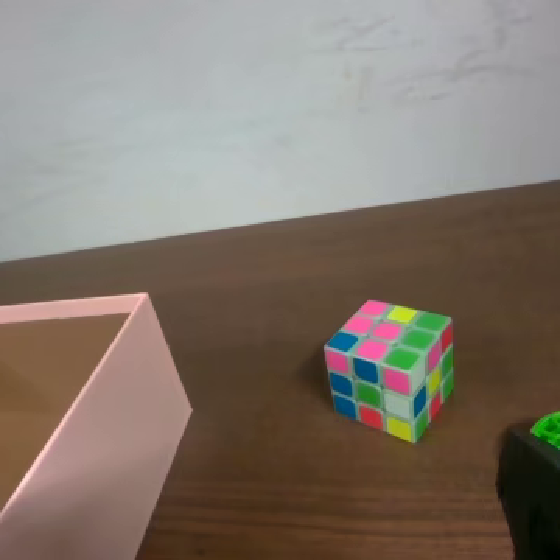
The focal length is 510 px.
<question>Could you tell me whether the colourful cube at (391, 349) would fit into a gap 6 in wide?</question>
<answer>Yes</answer>
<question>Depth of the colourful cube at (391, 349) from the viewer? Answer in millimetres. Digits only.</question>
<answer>288</answer>
